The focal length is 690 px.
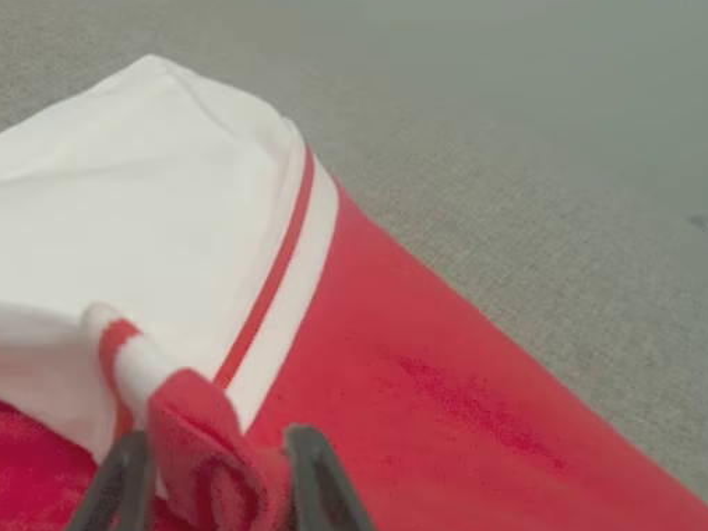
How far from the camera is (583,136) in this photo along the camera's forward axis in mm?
605

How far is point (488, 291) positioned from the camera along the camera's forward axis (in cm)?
23.0

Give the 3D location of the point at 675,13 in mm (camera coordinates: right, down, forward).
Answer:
(207, -163, 539)

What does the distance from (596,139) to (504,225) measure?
1.210 ft

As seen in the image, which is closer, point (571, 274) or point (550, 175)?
point (571, 274)

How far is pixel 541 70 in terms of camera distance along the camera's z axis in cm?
59.9

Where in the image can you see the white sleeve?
(42,235)

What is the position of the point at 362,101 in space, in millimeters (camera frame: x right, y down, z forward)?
(1, -67, 312)

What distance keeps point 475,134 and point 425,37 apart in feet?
1.119

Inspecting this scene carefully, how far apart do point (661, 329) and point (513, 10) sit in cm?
40.6

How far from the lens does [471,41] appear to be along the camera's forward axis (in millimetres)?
615

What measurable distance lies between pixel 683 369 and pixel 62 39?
0.262 m

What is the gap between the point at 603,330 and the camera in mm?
232

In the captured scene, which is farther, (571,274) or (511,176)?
(511,176)

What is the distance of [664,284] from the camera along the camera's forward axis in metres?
0.263

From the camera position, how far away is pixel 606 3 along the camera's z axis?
55.8cm

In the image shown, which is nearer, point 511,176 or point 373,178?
point 373,178

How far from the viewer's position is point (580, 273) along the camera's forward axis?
0.834 ft
